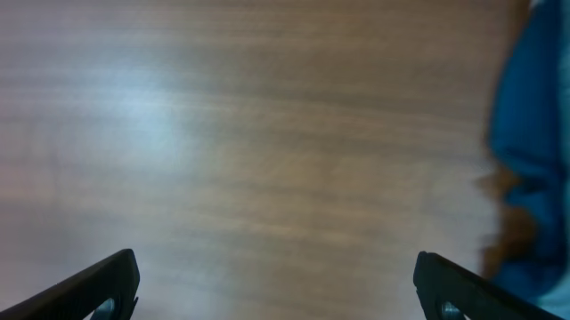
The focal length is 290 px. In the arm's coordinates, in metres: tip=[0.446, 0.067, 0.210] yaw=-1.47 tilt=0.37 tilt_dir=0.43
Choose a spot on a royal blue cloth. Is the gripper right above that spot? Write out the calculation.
Royal blue cloth: at (525, 119)
Where the gripper would land: (308, 175)
Gap right in the picture: about 0.201 m
Gap up in the picture: about 0.060 m
Picture right, in the arm's axes = (cos(yaw), sin(yaw)) = (cos(-1.47), sin(-1.47)) = (0.101, -0.995)
Picture up, in the arm's axes = (-sin(yaw), cos(yaw)) = (0.995, 0.101)
Move = gap right * picture right + gap up * picture up = 0.201 * (0.101, -0.995) + 0.060 * (0.995, 0.101) = (0.080, -0.194) m
Goal = tip + move = (0.446, 0.067) + (0.080, -0.194) = (0.526, -0.127) m
Length of the move = sqrt(0.080^2 + (-0.194)^2) = 0.210 m
Lined up (within 0.02 m)? 0.210 >= 0.02, so no
